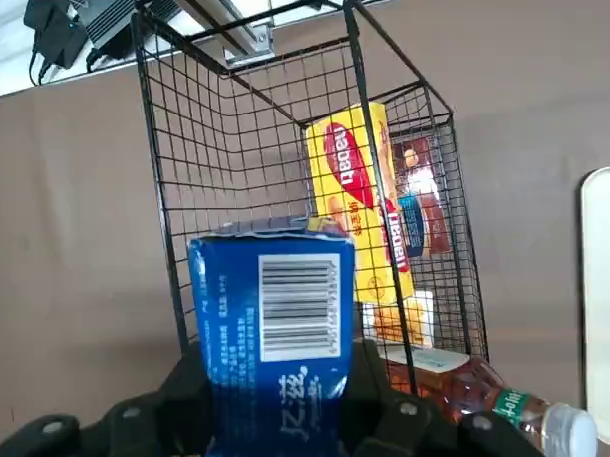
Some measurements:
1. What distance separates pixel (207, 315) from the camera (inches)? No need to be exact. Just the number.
4
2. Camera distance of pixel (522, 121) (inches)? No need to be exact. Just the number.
21
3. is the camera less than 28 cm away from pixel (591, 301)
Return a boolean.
false
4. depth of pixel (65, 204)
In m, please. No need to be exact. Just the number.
0.73
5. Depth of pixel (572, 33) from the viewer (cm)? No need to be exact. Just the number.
51
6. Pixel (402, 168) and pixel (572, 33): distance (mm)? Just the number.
292
